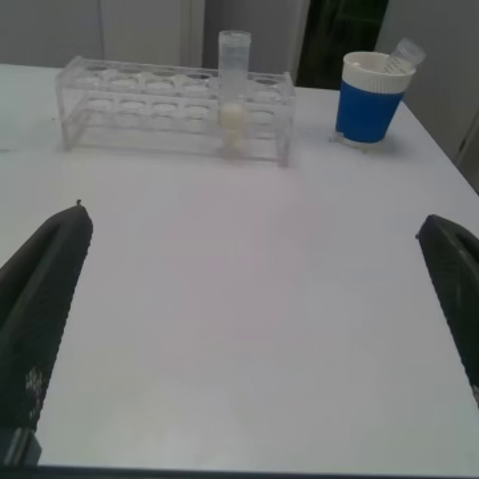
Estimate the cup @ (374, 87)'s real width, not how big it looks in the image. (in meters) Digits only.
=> 0.063
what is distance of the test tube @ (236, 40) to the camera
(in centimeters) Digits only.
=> 40.4
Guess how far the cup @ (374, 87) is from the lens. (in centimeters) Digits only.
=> 45.4
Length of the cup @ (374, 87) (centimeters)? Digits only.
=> 10.1
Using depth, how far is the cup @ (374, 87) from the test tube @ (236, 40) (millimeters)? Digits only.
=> 158
